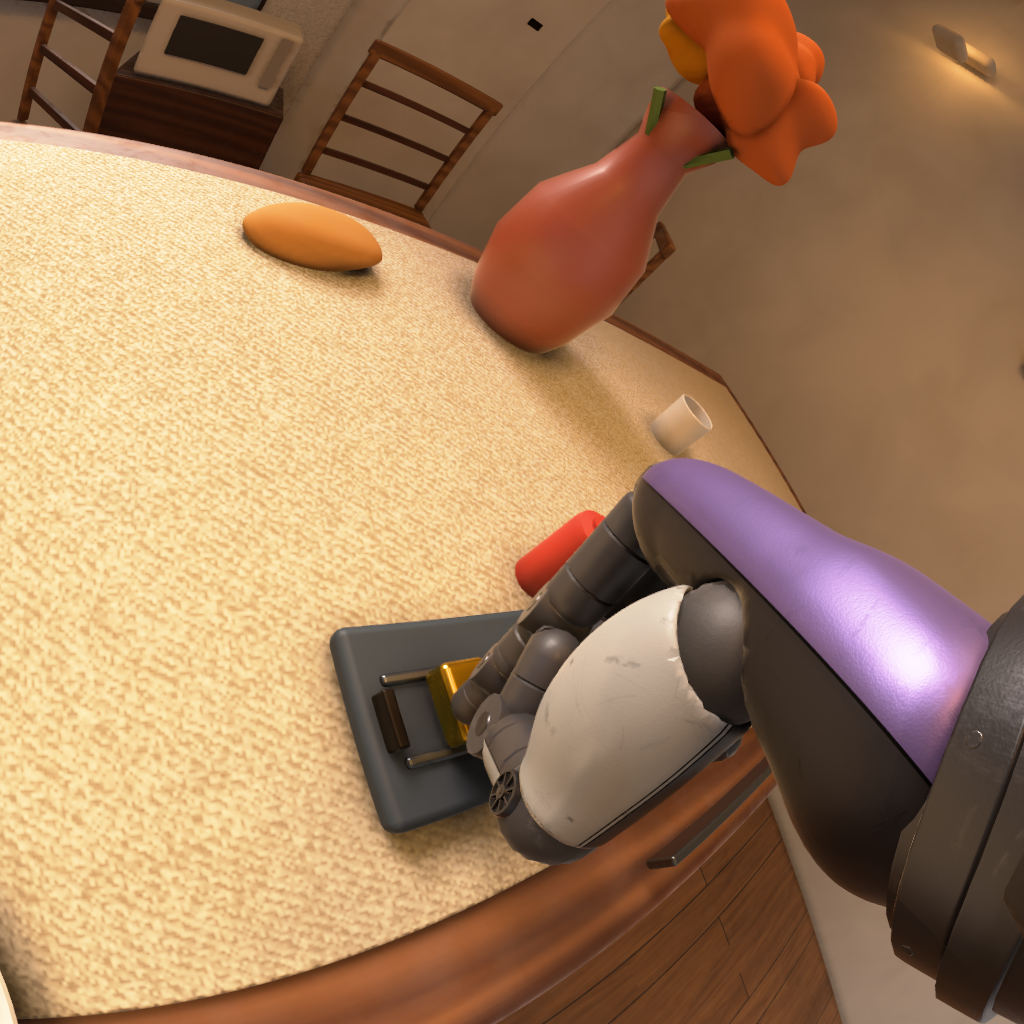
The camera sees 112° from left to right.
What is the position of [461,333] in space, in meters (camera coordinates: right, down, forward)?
(-0.064, -0.226, 0.637)

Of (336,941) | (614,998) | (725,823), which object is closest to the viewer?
(336,941)

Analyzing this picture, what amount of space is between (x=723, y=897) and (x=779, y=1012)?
2.142ft

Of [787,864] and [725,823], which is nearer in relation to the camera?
[725,823]

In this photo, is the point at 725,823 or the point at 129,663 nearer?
the point at 129,663

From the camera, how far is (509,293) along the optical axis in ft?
2.090

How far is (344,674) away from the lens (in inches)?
11.38

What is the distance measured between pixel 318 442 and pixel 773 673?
380 millimetres

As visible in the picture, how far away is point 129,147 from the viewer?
0.439m

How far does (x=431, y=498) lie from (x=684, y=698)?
35.3 cm

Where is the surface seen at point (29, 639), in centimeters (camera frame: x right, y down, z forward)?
(-25.9, 6.8, 19.1)

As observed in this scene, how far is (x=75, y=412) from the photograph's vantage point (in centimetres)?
26.9

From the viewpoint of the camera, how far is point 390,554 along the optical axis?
386 mm

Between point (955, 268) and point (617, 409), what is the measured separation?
167.0 cm

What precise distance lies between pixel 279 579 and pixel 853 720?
1.059ft

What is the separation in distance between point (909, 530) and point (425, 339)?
1735 mm

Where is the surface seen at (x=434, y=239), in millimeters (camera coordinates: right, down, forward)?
(-128, -451, 782)

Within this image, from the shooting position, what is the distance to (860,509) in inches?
62.73

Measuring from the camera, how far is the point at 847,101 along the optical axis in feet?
4.788

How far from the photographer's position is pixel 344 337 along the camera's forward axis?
490 millimetres

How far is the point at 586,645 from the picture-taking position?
0.460 feet

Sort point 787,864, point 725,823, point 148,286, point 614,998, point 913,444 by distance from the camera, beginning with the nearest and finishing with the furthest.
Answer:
point 148,286
point 725,823
point 614,998
point 913,444
point 787,864
